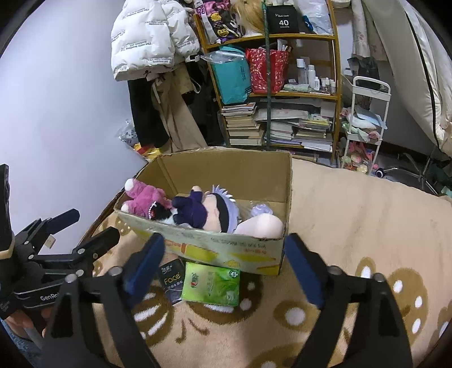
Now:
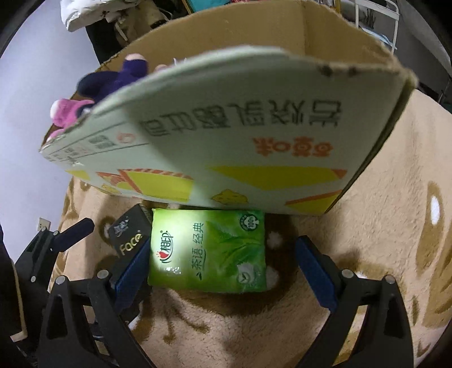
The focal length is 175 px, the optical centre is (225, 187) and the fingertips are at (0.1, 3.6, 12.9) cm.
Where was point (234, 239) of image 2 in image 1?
[226, 280]
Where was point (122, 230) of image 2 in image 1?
[167, 271]
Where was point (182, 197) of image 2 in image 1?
[206, 260]
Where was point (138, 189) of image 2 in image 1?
[184, 252]
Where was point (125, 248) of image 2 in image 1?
[168, 281]
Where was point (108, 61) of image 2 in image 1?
[162, 154]
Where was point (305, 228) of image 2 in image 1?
[267, 281]
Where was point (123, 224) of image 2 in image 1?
[168, 267]
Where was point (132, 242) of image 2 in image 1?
[173, 278]
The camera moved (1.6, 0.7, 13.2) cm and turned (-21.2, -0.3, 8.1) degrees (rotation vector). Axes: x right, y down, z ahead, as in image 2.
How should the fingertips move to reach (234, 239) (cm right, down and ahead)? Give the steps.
Match in image 1: (226, 280)
Lens distortion: too large to triangulate
Depth ≈ 10.1 cm
Right of the camera = (x - centre x) × depth / focal length = (234 - 225) × 10.1 / 175 = 0.5 cm
Down from the camera = (y - centre y) × depth / focal length = (239 - 187) × 10.1 / 175 = 3.0 cm
Offset = (right, down, depth) - fingertips = (0.5, 3.0, 10.1) - (0.1, 3.6, 12.9) = (0.4, -0.6, -2.8) cm
Between the fingers? maybe
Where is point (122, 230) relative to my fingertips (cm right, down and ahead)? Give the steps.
Match in image 1: (167, 271)
Lens distortion: too large to triangulate
Depth ≈ 12.9 cm
Right of the camera ≈ -8.9 cm
Down from the camera ≈ 3.7 cm
Offset = (right, down, depth) - fingertips = (-8.9, 3.7, 12.9) - (0.1, 3.6, 12.9) = (-9.0, 0.1, 0.0) cm
Between the fingers? no
